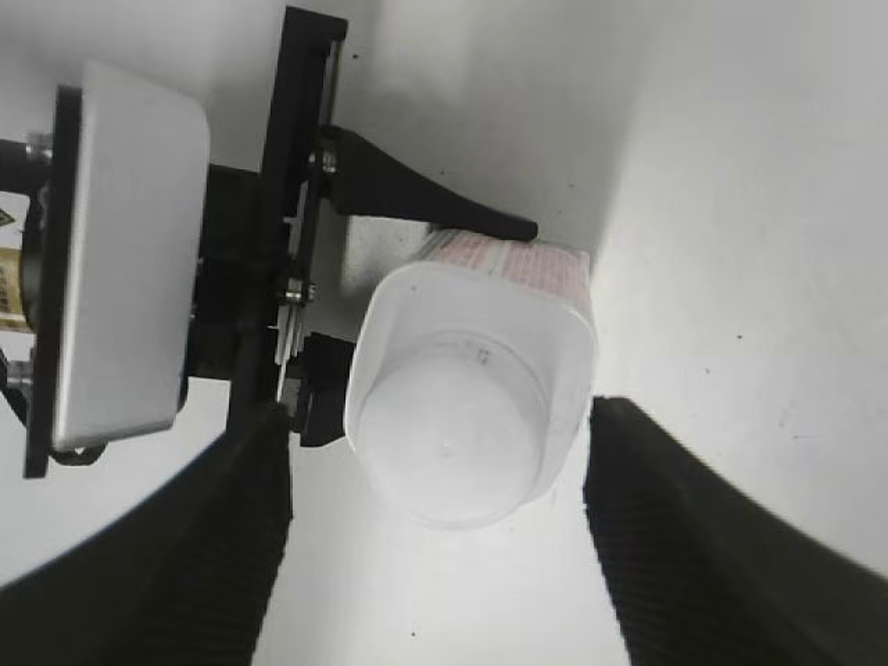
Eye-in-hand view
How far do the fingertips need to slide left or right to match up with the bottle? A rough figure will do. right 0.03 meters
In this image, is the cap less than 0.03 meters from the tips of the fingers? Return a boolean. true
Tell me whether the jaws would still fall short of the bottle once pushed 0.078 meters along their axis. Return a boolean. false
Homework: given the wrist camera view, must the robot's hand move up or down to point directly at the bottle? up
